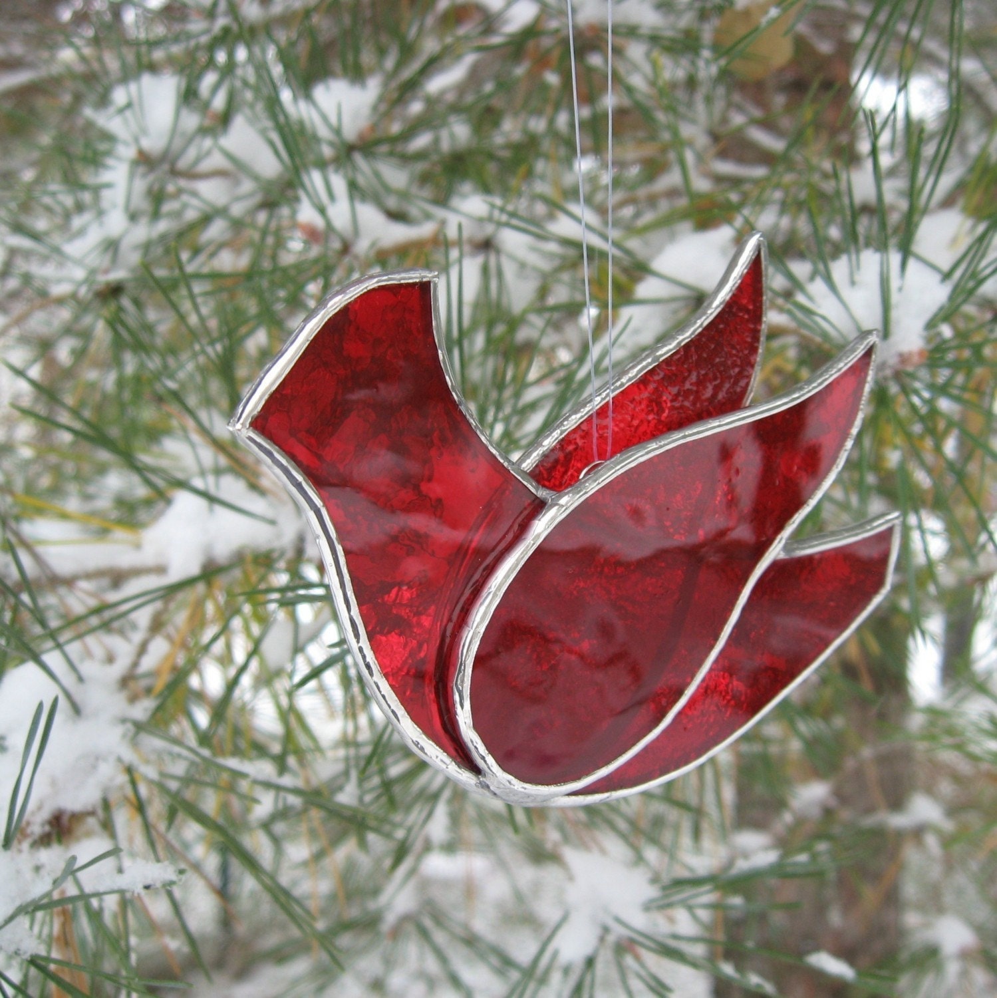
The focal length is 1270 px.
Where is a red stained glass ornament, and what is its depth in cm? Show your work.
Position in the image: (572, 549)
Opposite edges: (233, 424), (876, 599)
Size in the image = √((876 − 233)² + (599 − 424)²) = 666 px
Actual size ≈ 11.5 cm
Depth = focal length × actual size / size in the image = 1270 × 11.5 / 666 = 21.9 cm
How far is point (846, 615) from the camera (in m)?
0.256
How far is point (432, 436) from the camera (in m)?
0.209
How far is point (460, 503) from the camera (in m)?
0.212
